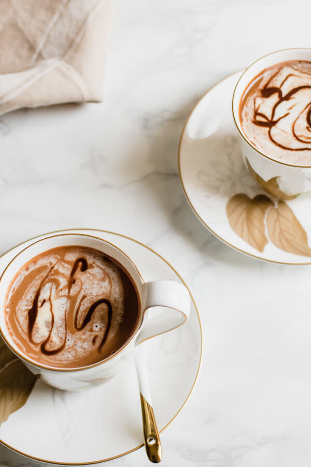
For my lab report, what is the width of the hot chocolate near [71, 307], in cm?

~7.8 cm

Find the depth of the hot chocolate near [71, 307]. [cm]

~43.5 cm

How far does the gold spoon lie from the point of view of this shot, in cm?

~44.3 cm

